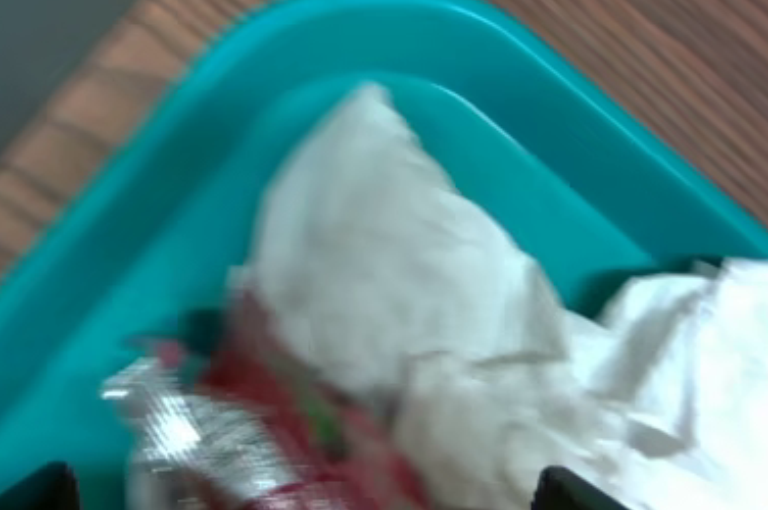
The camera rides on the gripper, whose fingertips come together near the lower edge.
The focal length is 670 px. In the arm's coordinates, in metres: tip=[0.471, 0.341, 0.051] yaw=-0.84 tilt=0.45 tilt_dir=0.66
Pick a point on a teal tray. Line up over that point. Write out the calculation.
Teal tray: pixel (591, 192)
Going straight down, the gripper lands at: (296, 443)
Offset right in the picture ≈ 0.066 m
Offset up in the picture ≈ 0.051 m
Picture right, in the arm's axes = (cos(yaw), sin(yaw)) = (cos(-0.84), sin(-0.84)) = (0.667, -0.745)
Picture up, in the arm's axes = (-sin(yaw), cos(yaw)) = (0.745, 0.667)
Move = offset right × picture right + offset up × picture up = 0.066 × (0.667, -0.745) + 0.051 × (0.745, 0.667) = (0.082, -0.015) m
Goal = tip + move = (0.471, 0.341) + (0.082, -0.015) = (0.553, 0.326) m
Length of the move = √(0.082² + (-0.015)²) = 0.083 m
Already lined up (within 0.02 m)? 0.083 ≥ 0.02, so no
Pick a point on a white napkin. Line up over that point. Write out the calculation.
White napkin: pixel (709, 400)
Going straight down, the gripper lands at: (296, 443)
Offset right in the picture ≈ 0.080 m
Offset up in the picture ≈ 0.008 m
Picture right, in the arm's axes = (cos(yaw), sin(yaw)) = (cos(-0.84), sin(-0.84)) = (0.667, -0.745)
Picture up, in the arm's axes = (-sin(yaw), cos(yaw)) = (0.745, 0.667)
Move = offset right × picture right + offset up × picture up = 0.080 × (0.667, -0.745) + 0.008 × (0.745, 0.667) = (0.059, -0.054) m
Goal = tip + move = (0.471, 0.341) + (0.059, -0.054) = (0.530, 0.287) m
Length of the move = √(0.059² + (-0.054)²) = 0.080 m
Already lined up (within 0.02 m)? 0.080 ≥ 0.02, so no
